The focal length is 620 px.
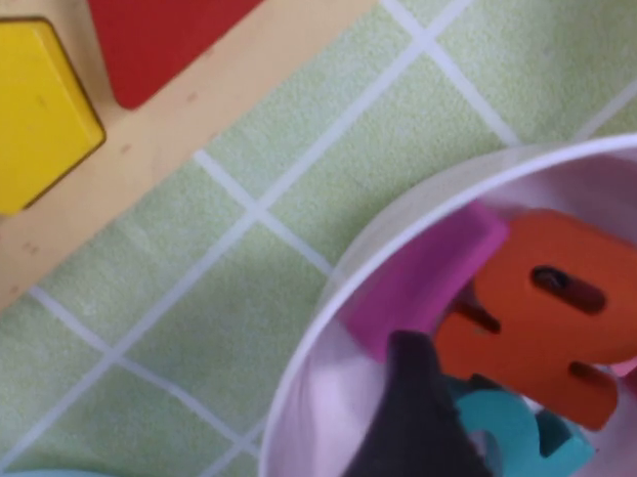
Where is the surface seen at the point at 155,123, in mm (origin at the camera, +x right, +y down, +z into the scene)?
(-31, -22, 117)

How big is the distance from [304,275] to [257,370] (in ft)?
0.091

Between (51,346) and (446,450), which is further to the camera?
(51,346)

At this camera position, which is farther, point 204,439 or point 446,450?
point 204,439

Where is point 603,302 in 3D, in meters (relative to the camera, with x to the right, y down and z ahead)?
(0.056, 0.013, 0.122)

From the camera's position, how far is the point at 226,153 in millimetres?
134

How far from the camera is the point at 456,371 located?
13.1 centimetres

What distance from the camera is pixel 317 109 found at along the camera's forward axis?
0.131m

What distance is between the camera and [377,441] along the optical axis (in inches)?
2.89

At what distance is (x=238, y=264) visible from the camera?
0.468ft

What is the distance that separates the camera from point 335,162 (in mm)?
135

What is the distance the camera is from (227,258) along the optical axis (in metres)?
0.142

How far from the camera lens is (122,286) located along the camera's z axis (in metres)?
0.143

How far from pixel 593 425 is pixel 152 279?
0.101 m

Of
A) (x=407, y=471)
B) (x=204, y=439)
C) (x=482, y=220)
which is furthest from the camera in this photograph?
(x=204, y=439)

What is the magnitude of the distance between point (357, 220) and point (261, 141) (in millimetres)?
28

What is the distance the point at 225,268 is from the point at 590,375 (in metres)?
0.082
